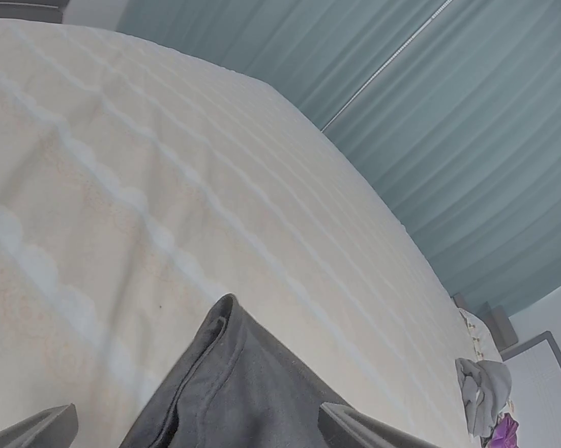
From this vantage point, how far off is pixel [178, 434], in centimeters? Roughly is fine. 8
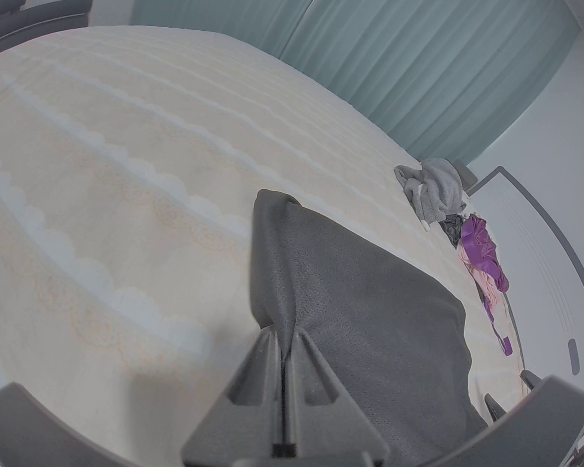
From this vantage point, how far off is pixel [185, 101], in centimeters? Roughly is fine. 18
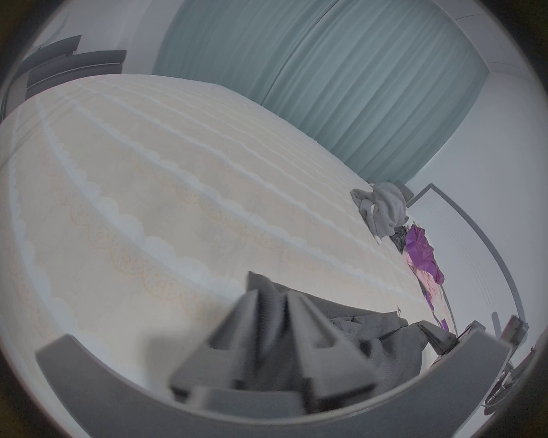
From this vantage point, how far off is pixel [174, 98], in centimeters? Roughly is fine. 26
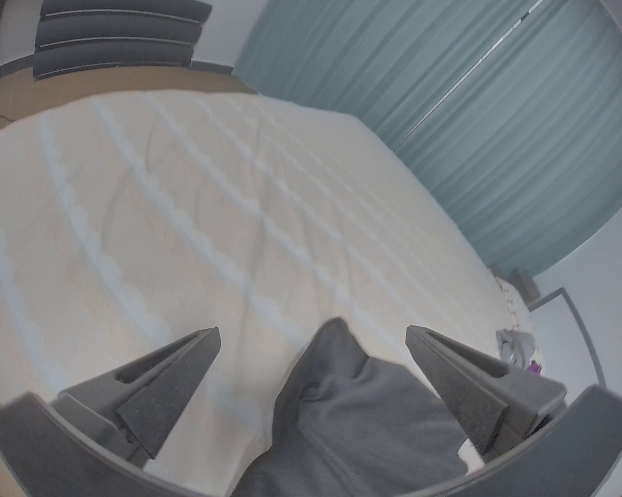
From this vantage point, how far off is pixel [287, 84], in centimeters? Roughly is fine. 134
